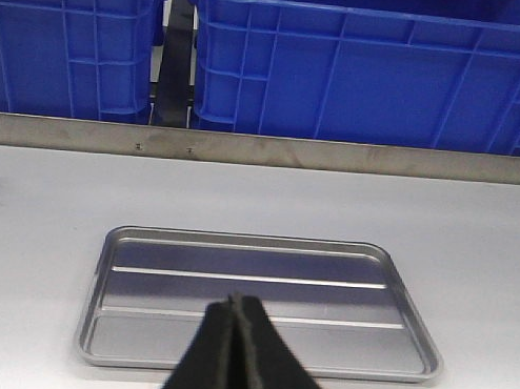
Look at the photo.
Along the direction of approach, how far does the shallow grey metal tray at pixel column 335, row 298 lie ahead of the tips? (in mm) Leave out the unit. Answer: 248
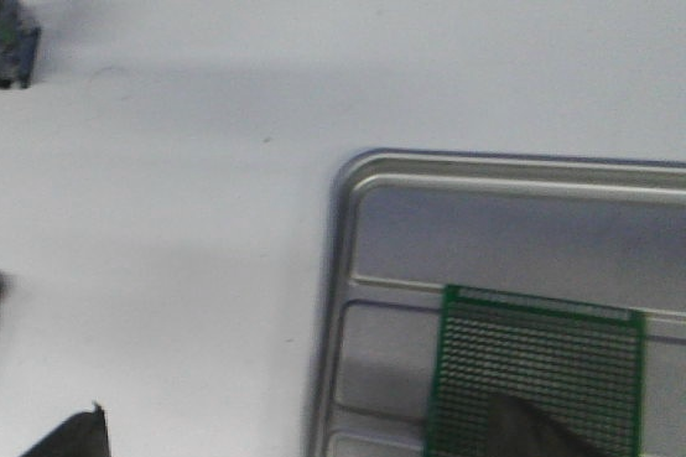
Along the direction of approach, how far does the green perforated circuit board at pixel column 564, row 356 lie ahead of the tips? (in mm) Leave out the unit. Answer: 77
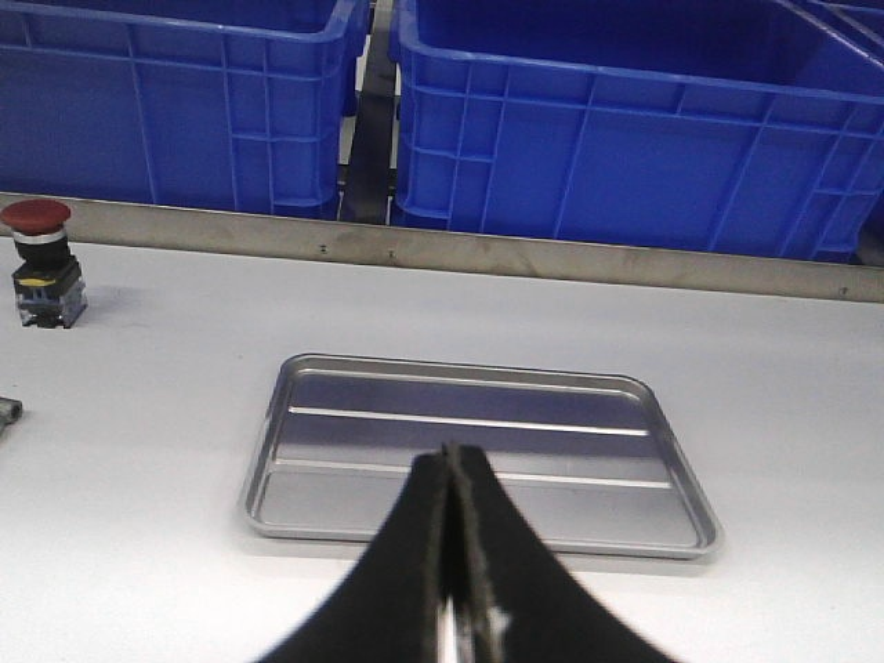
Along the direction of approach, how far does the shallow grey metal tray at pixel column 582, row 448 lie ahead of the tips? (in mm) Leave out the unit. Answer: 248
